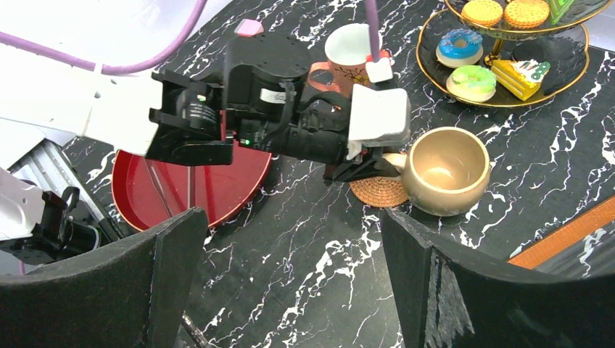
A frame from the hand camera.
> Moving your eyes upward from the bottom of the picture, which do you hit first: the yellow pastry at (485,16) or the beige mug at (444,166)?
The beige mug
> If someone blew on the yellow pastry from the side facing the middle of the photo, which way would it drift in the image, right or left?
Right
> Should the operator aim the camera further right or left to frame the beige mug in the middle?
Right
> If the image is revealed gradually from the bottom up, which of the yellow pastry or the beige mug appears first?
The beige mug
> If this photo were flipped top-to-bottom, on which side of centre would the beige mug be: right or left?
Right
